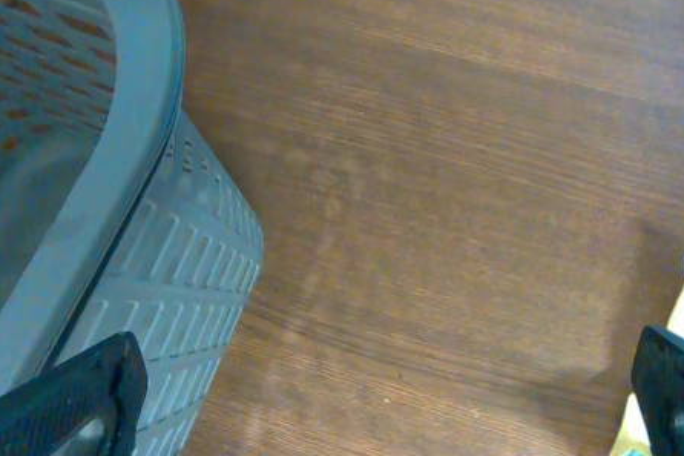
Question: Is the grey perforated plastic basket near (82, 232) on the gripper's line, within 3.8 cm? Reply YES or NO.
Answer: NO

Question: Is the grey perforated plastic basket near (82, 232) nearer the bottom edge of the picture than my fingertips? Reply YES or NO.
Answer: NO

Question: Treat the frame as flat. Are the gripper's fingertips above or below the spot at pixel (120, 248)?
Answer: below

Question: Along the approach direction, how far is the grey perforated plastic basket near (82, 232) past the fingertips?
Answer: 4.1 cm

